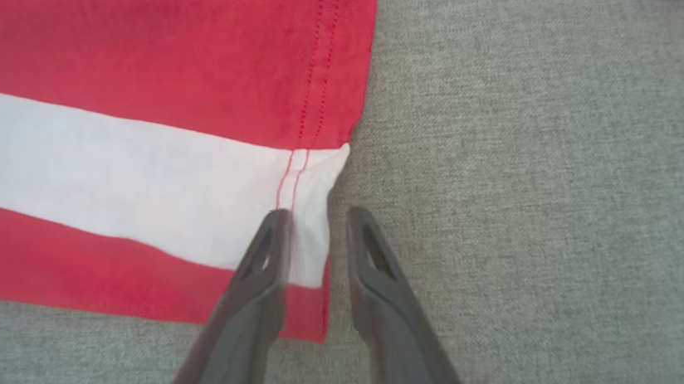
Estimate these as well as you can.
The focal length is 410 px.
### Please determine how far apart the surface at (x=680, y=26) and the surface at (x=11, y=241) are. Roughly is fine.
About 237 millimetres

### Please determine how far apart the surface at (x=200, y=173) and the surface at (x=317, y=2) are. Roughly is fine.
About 69 millimetres

### Please determine how far apart the surface at (x=227, y=133) and the surface at (x=492, y=52) are. Roughly is fine.
About 93 millimetres

### How far away does the surface at (x=160, y=317) sit from the point where this was shot? Roughly is fine.
About 123 millimetres

### How far away does the surface at (x=492, y=52) sit from the point where this was shot? Roughly is fine.
About 140 millimetres

